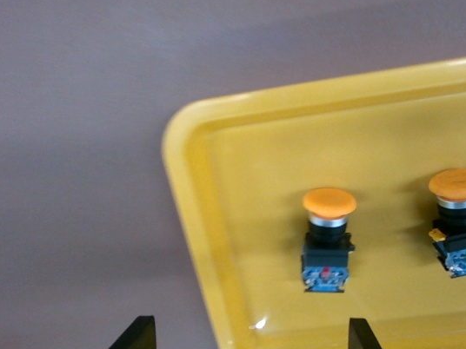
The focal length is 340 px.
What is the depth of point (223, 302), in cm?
27.5
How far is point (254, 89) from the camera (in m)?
0.241
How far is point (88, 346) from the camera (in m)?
0.336
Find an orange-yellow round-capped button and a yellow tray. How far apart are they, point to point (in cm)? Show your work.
Orange-yellow round-capped button: pixel (327, 202), depth ≈ 24.5 cm
Yellow tray: pixel (372, 135), depth ≈ 25.1 cm
Gap across the image ≈ 6.1 cm
Depth gap = 25.1 - 24.5 = 0.6 cm
Straight-line distance = sqrt(gap across the image^2 + depth gap^2) = sqrt(6.1^2 + 0.6^2) = 6.1 cm
